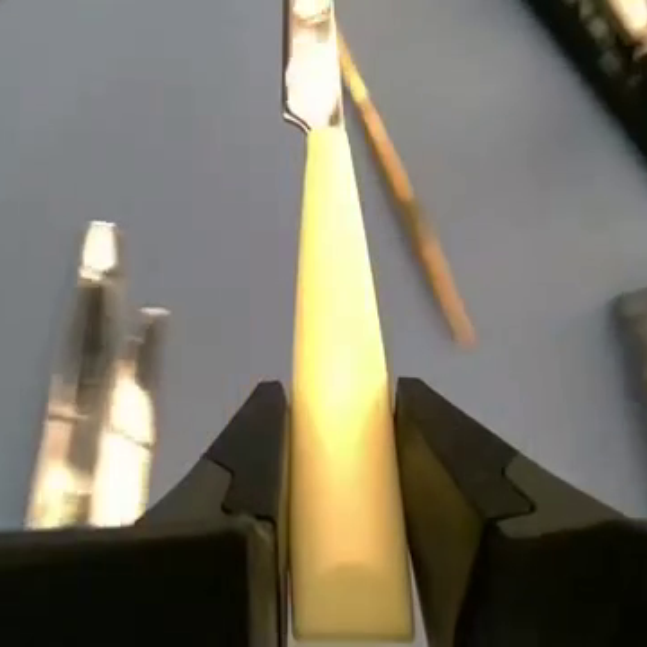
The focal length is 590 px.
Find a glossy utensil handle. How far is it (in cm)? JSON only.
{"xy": [347, 536], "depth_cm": 8.7}
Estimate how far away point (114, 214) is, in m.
0.225
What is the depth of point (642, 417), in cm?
40.6
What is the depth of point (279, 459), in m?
0.078
